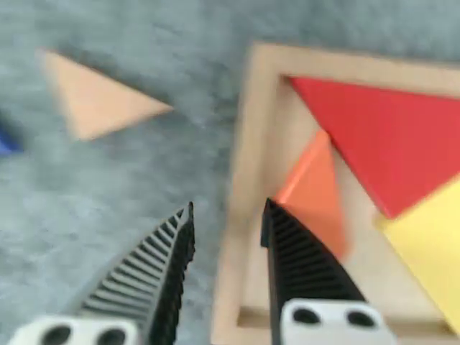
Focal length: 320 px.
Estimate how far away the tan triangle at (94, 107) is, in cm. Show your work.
True span ≈ 2.3 cm
Edges: (80, 138), (108, 78)
Span in pixels = √((108 - 80)² + (138 - 78)²) = 66 px
Depth = focal length × true span / span in pixels = 320 × 2.3 / 66 = 11.2 cm
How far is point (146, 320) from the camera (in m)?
0.074
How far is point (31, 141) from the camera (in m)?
0.125
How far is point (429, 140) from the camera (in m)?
0.121
